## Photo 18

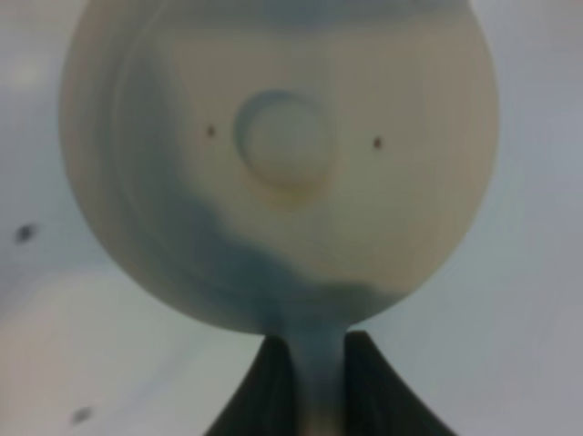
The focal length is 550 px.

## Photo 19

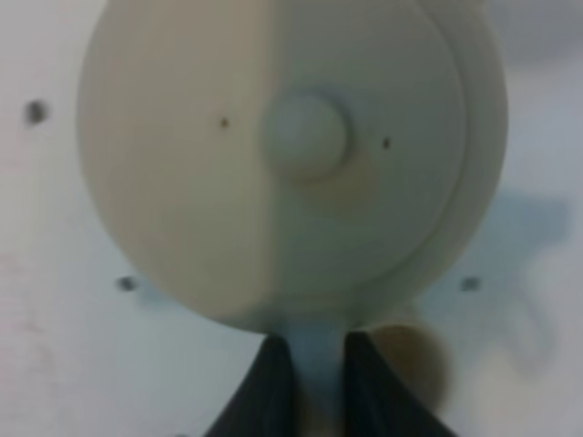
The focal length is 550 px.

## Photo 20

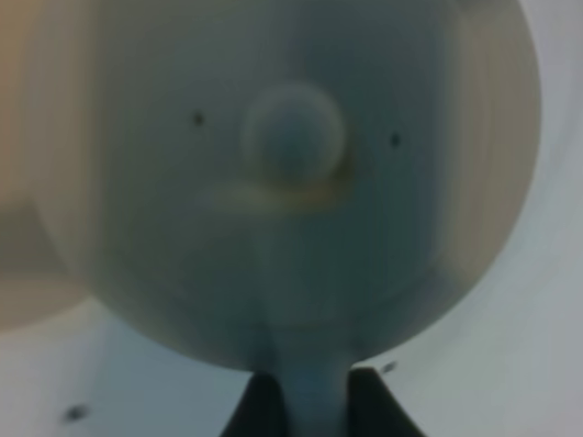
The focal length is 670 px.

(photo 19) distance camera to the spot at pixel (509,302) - 278 mm
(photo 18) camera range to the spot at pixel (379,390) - 91 mm
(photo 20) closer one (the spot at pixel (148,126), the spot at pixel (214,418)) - the spot at pixel (148,126)
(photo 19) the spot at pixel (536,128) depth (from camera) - 270 mm
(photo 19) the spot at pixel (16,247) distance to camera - 209 mm
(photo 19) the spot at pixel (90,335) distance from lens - 219 mm
